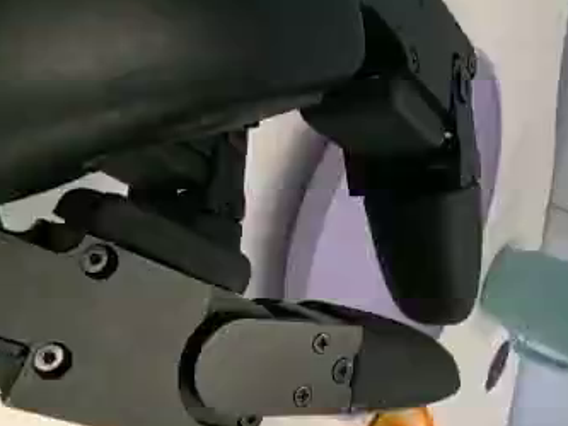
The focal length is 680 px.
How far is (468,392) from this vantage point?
2.008 feet

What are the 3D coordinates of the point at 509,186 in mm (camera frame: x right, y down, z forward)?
(180, -22, 523)

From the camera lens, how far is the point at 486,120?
363 mm

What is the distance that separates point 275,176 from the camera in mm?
283

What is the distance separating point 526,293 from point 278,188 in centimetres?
31.5

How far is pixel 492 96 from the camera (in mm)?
349

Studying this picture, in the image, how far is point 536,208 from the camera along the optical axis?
0.600 m

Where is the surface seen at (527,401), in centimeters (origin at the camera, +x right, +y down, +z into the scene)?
(29.7, 23.1, 78.1)

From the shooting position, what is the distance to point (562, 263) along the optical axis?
52.5 centimetres

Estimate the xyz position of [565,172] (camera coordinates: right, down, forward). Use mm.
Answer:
(261, -38, 600)

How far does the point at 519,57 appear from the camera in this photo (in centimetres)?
45.2

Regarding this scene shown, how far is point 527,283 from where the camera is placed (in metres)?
0.523

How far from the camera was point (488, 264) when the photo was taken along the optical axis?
0.545 m

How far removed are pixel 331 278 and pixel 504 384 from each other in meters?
0.477
